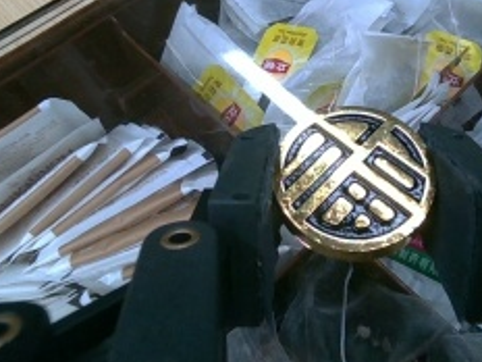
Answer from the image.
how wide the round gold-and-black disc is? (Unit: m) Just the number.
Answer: 0.029
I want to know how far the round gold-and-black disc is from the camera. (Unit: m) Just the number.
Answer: 0.086
